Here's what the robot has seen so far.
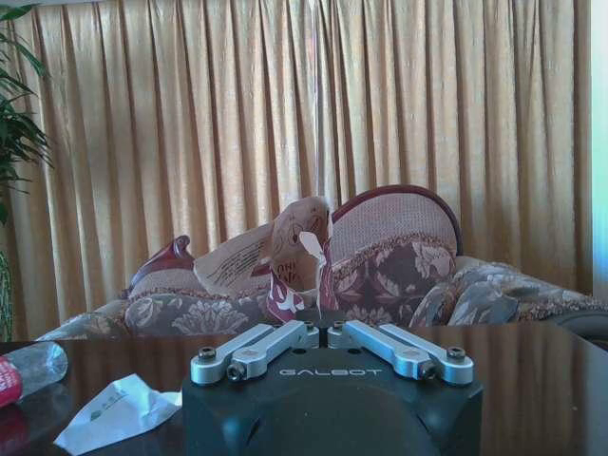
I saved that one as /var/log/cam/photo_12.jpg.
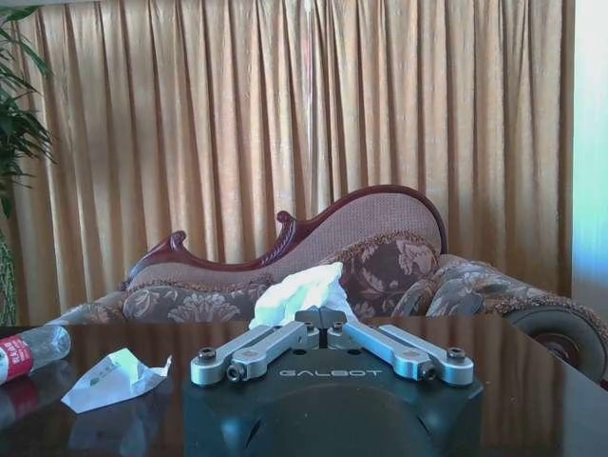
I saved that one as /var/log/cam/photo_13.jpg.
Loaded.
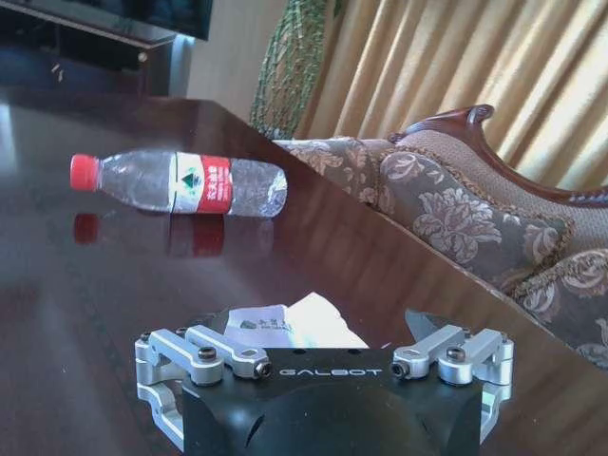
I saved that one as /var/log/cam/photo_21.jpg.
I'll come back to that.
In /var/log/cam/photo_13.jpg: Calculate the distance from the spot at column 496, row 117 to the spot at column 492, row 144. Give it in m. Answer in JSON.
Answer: {"answer_m": 0.17}
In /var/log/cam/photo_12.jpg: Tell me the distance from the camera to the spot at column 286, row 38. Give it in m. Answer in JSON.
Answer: {"answer_m": 2.27}
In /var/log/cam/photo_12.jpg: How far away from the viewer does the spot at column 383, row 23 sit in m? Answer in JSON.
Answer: {"answer_m": 2.28}
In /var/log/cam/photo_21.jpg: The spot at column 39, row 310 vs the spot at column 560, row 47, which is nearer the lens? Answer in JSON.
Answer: {"answer": "spot at column 39, row 310"}
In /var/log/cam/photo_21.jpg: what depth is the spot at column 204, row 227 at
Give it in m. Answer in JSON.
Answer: {"answer_m": 0.38}
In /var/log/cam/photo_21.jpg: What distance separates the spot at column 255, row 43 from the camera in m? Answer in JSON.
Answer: {"answer_m": 2.72}
